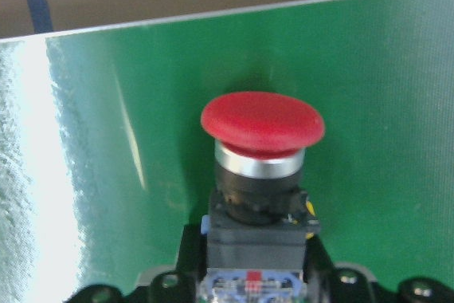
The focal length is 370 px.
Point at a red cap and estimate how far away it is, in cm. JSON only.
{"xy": [263, 125], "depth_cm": 11.8}
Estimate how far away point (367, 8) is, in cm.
13.0
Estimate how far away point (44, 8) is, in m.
0.193
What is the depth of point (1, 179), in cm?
14.5
